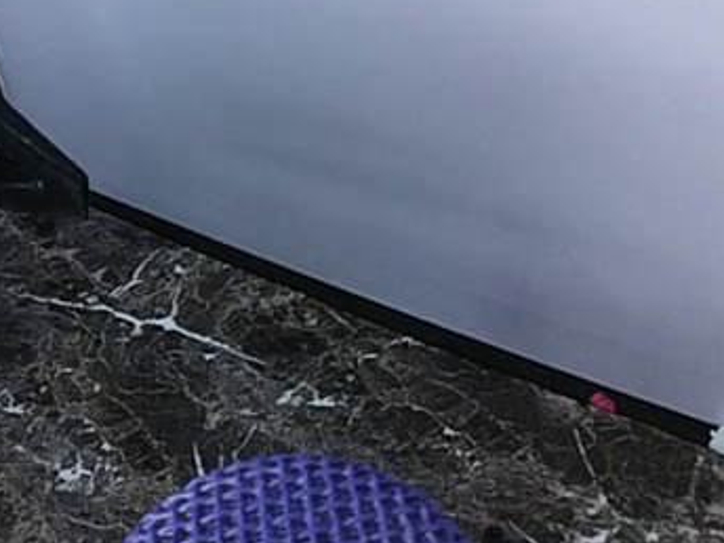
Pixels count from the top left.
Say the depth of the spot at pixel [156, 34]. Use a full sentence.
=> Looking through the camera, the spot at pixel [156, 34] is about 22.3 in away.
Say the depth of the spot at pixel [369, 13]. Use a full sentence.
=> Looking through the camera, the spot at pixel [369, 13] is about 17.7 in away.
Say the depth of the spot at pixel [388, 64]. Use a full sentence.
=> Looking through the camera, the spot at pixel [388, 64] is about 18.4 in away.
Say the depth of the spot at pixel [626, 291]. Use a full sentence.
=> Looking through the camera, the spot at pixel [626, 291] is about 18.7 in away.
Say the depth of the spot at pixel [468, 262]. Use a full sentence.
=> Looking through the camera, the spot at pixel [468, 262] is about 21.2 in away.
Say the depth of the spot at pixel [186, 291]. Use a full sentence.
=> Looking through the camera, the spot at pixel [186, 291] is about 24.6 in away.
